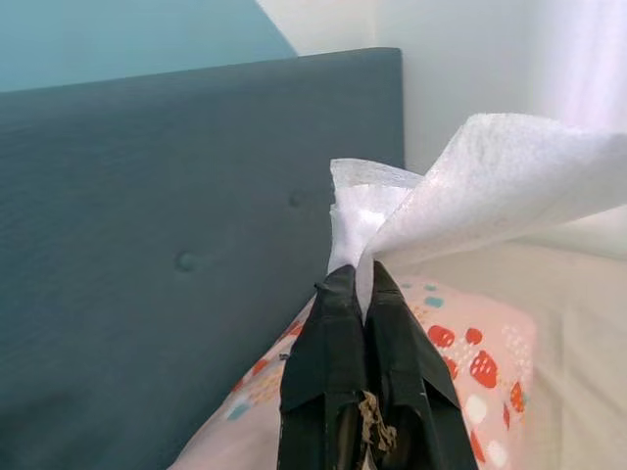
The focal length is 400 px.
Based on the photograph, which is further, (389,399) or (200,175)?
(200,175)

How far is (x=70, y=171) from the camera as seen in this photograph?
33.5 centimetres

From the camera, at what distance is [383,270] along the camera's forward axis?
0.275ft

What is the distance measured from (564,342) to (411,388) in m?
0.664

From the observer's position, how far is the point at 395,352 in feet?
0.225

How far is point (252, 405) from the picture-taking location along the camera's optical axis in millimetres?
419

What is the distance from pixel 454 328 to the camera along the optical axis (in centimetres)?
47.0

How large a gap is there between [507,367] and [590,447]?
142 millimetres

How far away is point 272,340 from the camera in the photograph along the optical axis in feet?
1.948

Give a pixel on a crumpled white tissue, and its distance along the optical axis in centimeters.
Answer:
(459,186), 7.9 centimeters

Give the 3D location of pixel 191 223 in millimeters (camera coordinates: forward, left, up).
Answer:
(447, 140, 10)

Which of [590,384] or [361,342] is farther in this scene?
[590,384]

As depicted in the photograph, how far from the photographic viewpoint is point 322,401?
0.062 meters

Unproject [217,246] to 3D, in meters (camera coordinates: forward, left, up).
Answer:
(0.483, 0.119, -0.017)

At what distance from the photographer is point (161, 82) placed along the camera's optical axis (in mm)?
396

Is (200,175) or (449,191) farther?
(200,175)

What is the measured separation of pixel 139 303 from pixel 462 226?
39.5cm

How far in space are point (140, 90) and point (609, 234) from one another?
2.860 feet
